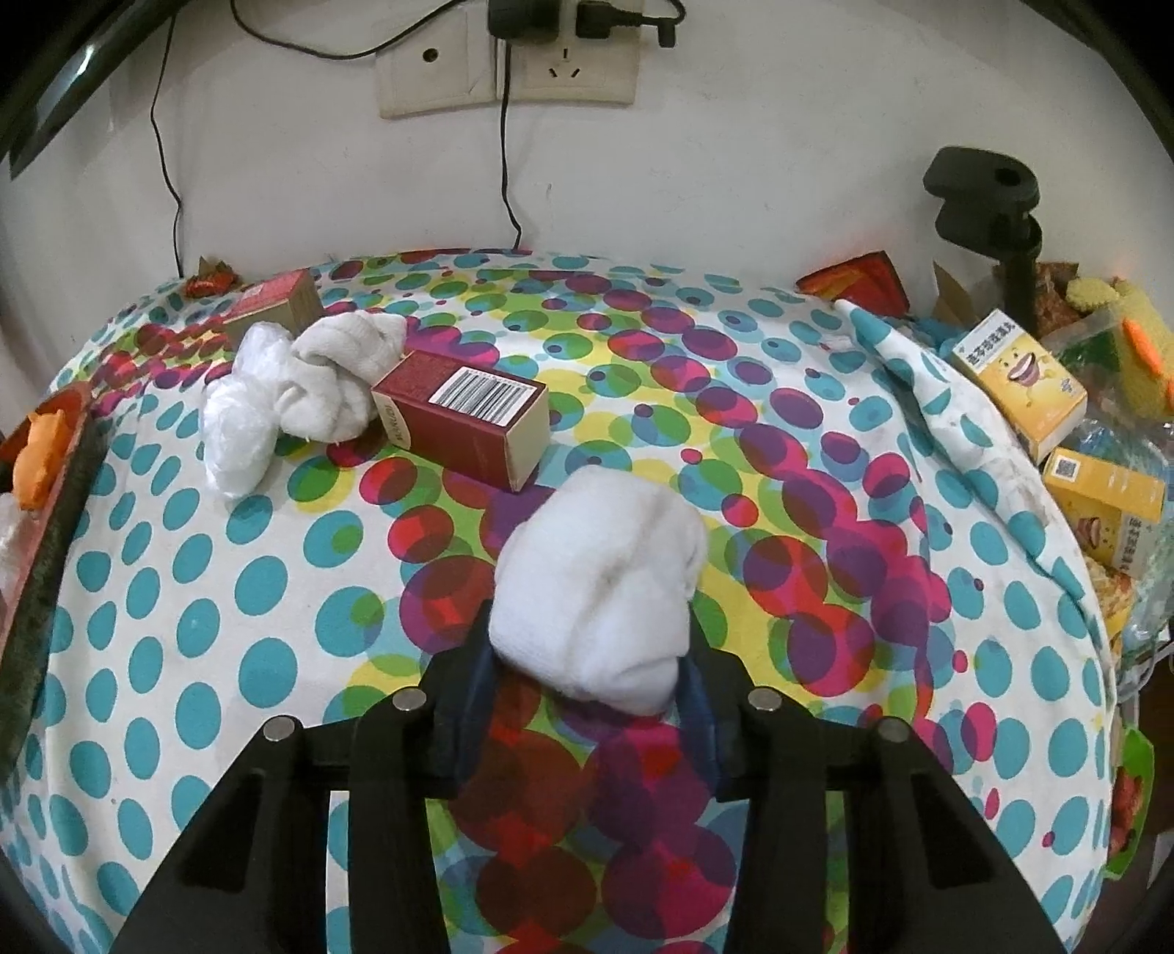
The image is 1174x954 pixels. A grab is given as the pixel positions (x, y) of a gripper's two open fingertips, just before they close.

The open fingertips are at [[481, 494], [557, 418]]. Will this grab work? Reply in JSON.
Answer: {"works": true}

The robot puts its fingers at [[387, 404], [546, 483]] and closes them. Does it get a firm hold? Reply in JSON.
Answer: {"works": true}

